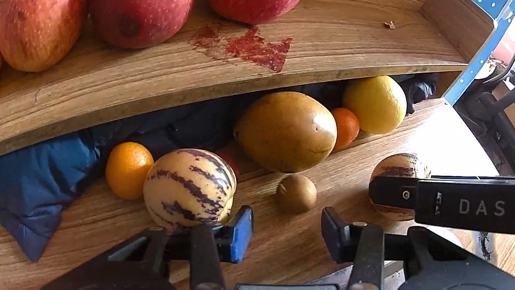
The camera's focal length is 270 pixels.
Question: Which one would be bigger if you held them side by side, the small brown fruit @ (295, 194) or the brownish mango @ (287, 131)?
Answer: the brownish mango

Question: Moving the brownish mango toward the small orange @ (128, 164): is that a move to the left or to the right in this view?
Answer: left

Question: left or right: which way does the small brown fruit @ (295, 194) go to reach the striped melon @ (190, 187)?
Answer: left

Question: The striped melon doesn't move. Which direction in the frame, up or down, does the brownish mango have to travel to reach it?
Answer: down

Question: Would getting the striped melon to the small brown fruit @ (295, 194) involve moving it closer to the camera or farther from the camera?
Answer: farther

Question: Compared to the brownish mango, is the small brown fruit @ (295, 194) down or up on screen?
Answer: down

